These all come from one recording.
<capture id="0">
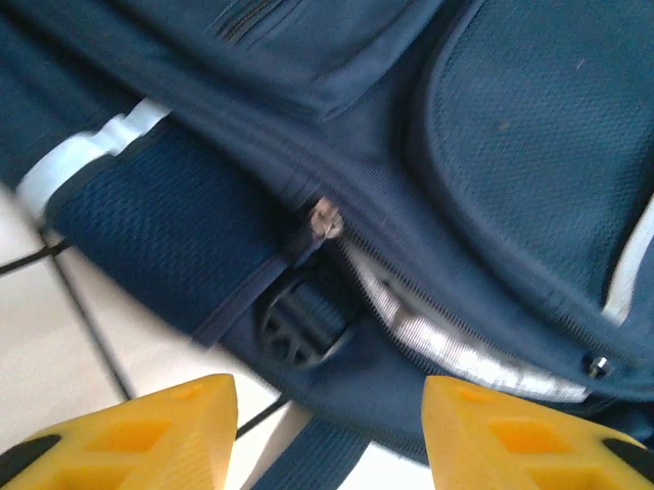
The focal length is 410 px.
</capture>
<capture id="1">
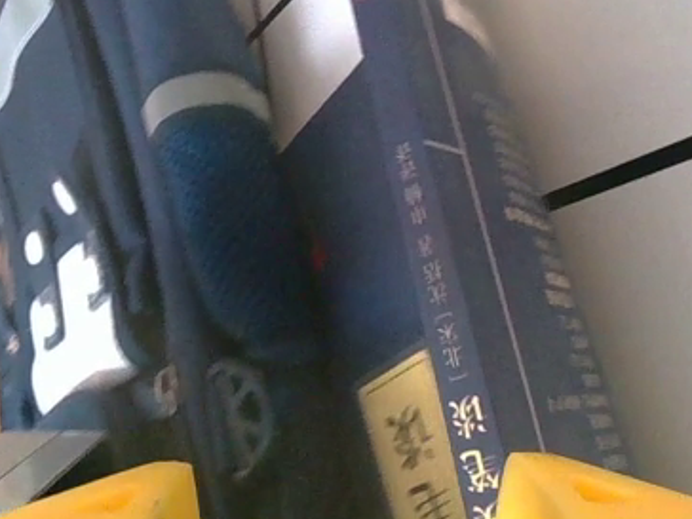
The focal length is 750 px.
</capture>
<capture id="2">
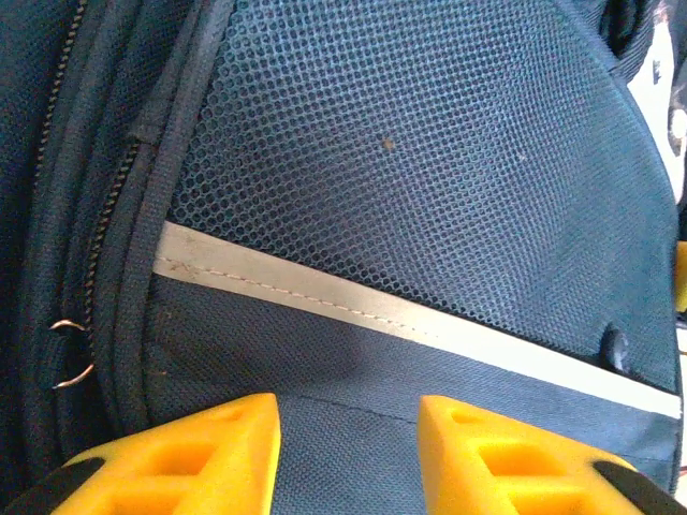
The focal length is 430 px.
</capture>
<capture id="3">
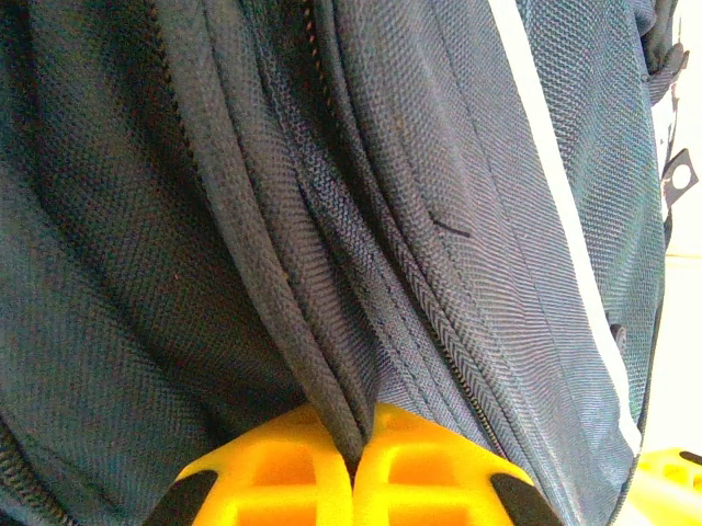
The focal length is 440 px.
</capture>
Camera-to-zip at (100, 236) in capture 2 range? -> Around 75 millimetres.
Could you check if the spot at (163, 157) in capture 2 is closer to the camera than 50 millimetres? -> No.
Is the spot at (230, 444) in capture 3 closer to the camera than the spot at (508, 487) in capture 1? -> Yes.
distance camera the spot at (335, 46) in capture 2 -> Around 84 millimetres.
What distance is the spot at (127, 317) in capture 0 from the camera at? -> Around 157 millimetres.
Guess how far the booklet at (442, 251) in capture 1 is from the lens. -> Around 127 millimetres.
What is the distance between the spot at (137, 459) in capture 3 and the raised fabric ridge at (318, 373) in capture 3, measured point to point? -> Around 44 millimetres.
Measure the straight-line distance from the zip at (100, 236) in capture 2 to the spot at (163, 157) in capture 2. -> Around 18 millimetres.
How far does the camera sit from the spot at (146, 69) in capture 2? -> Around 77 millimetres.
